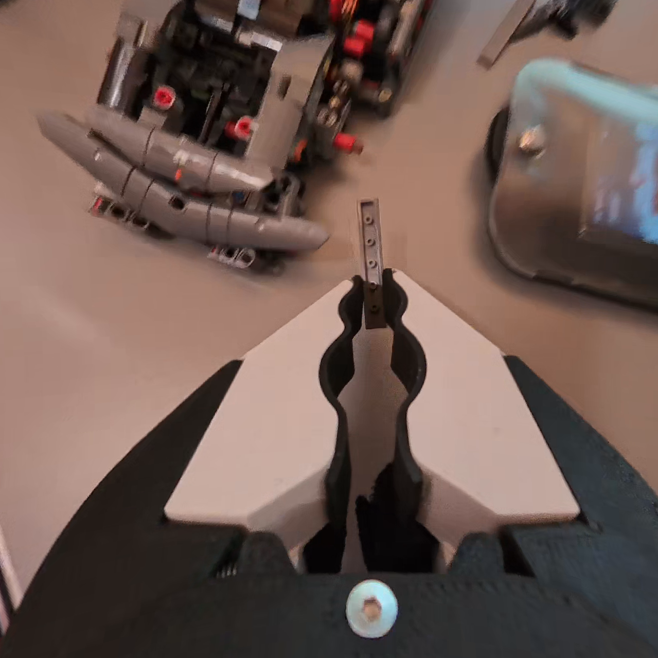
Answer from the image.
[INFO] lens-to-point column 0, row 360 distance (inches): 7
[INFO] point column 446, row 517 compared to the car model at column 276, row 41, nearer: point column 446, row 517
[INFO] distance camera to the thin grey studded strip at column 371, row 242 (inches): 6
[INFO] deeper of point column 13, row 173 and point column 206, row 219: point column 13, row 173
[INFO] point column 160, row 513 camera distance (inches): 3
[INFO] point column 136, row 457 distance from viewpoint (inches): 3
